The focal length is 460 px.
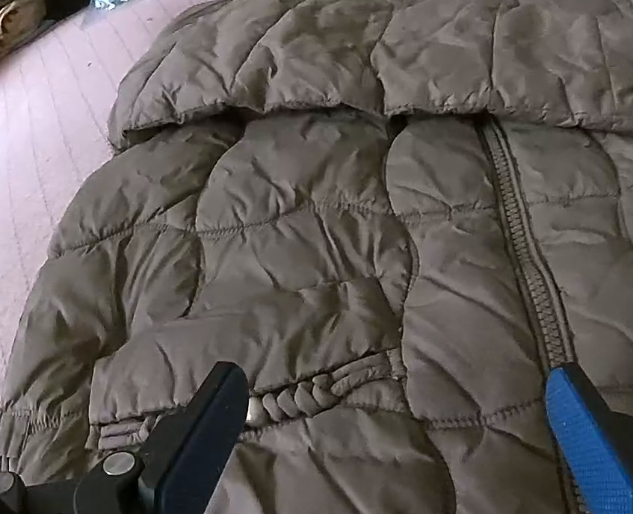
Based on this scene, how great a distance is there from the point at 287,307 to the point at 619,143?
0.200 meters

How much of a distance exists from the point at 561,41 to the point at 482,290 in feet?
0.599

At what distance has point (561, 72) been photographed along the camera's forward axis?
0.725 ft

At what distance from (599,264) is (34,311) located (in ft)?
0.904

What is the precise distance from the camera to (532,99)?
0.218m

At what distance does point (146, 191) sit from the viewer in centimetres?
24.7

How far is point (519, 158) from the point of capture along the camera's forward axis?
220mm

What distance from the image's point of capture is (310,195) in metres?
0.226

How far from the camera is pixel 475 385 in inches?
5.86

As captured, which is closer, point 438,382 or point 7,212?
point 438,382

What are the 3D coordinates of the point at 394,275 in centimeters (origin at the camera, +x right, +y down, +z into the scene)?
(3.3, 0.8, 19.5)

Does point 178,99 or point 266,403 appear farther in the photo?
point 178,99

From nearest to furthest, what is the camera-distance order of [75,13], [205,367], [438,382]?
[438,382] → [205,367] → [75,13]

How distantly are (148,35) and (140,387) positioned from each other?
1.571 feet

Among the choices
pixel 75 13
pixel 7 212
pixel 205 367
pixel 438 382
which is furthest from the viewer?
pixel 75 13

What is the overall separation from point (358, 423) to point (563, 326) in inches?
3.35

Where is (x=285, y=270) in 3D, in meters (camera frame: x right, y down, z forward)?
(-0.014, 0.006, 0.203)

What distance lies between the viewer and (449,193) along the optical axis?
212 mm

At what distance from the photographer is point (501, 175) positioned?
22.0cm

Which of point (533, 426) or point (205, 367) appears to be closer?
point (533, 426)

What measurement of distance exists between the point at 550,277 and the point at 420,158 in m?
0.093

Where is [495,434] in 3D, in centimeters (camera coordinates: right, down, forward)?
(5.7, 6.0, 13.6)

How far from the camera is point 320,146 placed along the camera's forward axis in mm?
241
